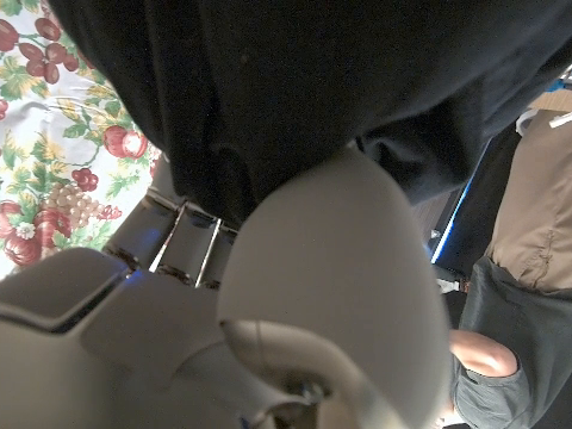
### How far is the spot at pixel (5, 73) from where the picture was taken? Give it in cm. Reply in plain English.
The spot at pixel (5, 73) lies at roughly 36.6 centimetres from the camera.

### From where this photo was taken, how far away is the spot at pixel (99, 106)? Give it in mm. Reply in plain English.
The spot at pixel (99, 106) is at a depth of 460 millimetres.

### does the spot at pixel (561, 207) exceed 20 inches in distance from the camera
yep

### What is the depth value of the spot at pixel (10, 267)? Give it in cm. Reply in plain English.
Relative to the camera, the spot at pixel (10, 267) sits at a depth of 44.2 centimetres.

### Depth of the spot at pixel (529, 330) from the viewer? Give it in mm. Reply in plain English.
The spot at pixel (529, 330) has a depth from the camera of 1013 millimetres.

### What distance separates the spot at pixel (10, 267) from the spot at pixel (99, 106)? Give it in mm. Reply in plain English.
The distance separating the spot at pixel (10, 267) and the spot at pixel (99, 106) is roughly 334 millimetres.

